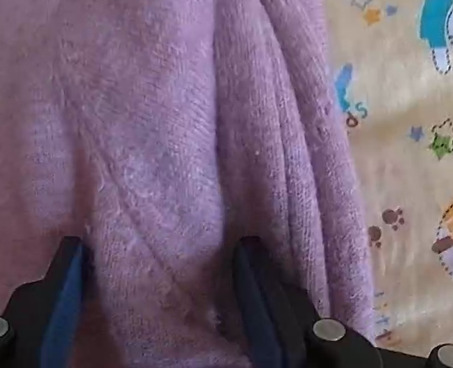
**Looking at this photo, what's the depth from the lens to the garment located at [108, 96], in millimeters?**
111 mm.

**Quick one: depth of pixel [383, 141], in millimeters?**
137 mm.

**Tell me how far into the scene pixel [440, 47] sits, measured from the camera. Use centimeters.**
12.6 cm.

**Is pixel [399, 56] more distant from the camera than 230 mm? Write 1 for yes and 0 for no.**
0

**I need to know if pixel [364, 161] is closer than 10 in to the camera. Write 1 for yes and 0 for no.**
1

